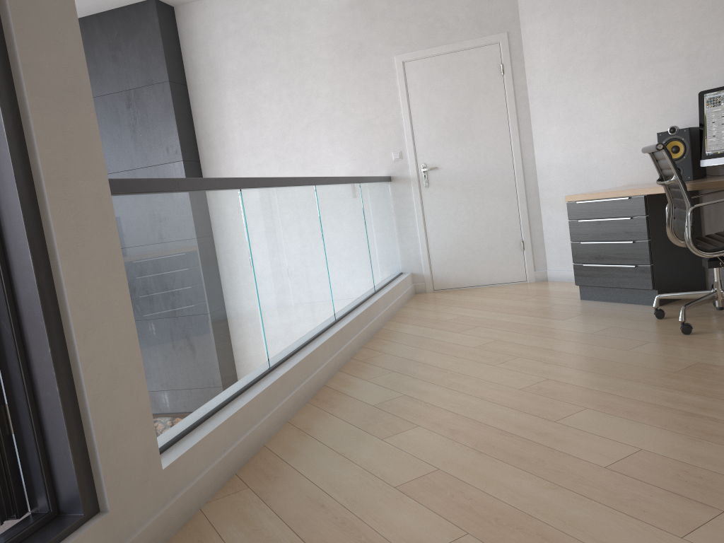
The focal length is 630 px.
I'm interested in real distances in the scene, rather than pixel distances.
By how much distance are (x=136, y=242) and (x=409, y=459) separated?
1.19 m

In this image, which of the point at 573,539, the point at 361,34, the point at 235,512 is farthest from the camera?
the point at 361,34

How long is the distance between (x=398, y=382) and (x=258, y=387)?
0.78 meters

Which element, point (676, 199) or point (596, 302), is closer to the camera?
point (676, 199)

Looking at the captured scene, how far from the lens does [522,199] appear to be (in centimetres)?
541

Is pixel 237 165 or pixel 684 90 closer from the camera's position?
pixel 684 90

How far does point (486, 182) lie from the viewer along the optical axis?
5480 millimetres

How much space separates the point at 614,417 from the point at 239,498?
1.38 m

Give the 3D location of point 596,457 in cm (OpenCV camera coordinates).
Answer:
(75, 60, 202)

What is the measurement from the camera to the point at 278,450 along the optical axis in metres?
2.47

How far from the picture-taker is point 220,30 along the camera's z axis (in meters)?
5.92

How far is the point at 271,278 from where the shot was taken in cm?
305

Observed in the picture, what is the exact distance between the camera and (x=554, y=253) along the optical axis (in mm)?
5349

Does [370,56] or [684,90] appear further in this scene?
[370,56]

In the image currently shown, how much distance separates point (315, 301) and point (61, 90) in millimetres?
2089

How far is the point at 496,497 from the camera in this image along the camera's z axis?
73.1 inches

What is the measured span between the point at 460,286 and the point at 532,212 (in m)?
0.90

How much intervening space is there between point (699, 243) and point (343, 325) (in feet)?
6.64

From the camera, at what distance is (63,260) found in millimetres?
1615

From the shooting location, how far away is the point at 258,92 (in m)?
5.91

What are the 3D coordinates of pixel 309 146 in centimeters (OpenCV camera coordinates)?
(-49, -117, 586)

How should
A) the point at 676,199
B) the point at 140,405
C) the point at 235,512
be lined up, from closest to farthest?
the point at 140,405 < the point at 235,512 < the point at 676,199

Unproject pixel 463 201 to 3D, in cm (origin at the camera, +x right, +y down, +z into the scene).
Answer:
(90, -62, 556)
